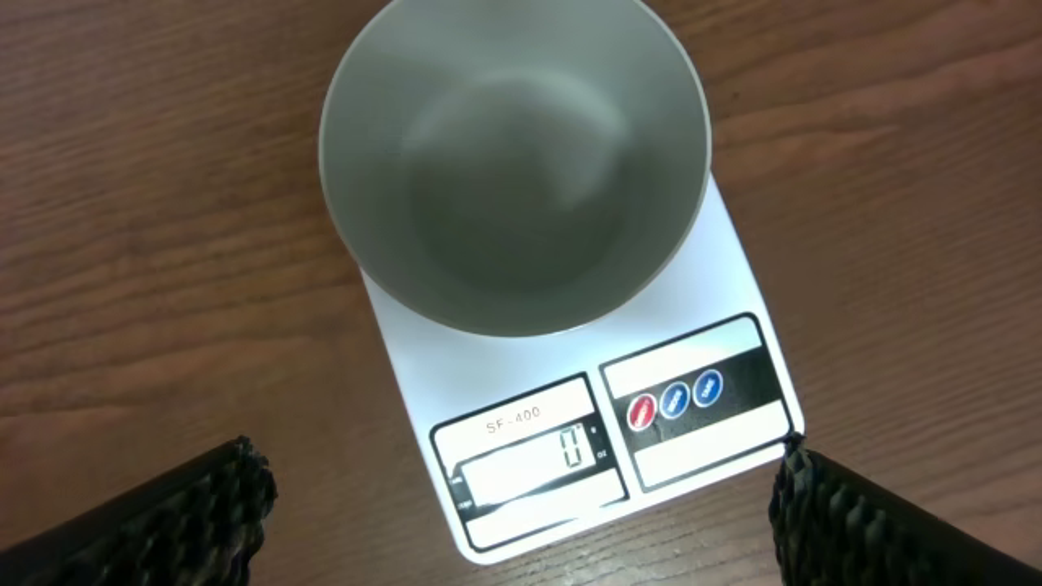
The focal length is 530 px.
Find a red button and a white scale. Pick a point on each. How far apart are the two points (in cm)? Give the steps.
Red button: pixel (642, 406), depth ≈ 21.5 cm
White scale: pixel (580, 422), depth ≈ 21.4 cm
Gap in the image plane ≈ 2.6 cm
Depth gap = 21.5 - 21.4 = 0.1 cm
Total distance = sqrt(gap in the image plane^2 + depth gap^2) = sqrt(2.6^2 + 0.1^2) = 2.6 cm
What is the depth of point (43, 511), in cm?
23.2
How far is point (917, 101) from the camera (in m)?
0.25
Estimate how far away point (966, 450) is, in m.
0.23
